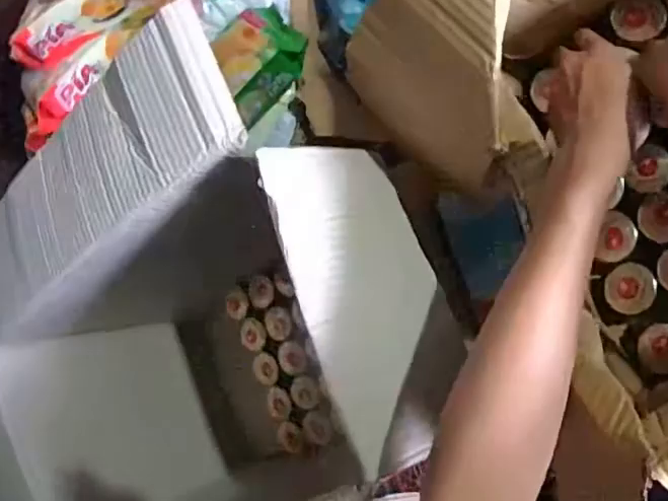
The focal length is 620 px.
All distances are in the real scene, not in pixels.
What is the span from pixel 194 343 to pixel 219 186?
0.230m

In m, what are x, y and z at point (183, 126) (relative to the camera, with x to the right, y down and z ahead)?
(-0.126, -0.094, 0.487)

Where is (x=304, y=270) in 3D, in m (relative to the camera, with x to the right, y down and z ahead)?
(-0.021, 0.014, 0.442)

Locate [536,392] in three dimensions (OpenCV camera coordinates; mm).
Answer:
(113, 82, 338)

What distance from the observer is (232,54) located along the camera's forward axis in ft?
2.497

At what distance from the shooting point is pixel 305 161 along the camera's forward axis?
0.463 metres

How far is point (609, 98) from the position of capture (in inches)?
14.50

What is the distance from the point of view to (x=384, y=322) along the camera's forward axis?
1.495ft

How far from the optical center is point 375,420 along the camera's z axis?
427 millimetres

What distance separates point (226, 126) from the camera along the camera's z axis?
473 mm

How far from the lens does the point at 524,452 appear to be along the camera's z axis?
0.333 metres

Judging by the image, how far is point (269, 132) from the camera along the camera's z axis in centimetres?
81.7

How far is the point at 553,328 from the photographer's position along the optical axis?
13.49 inches
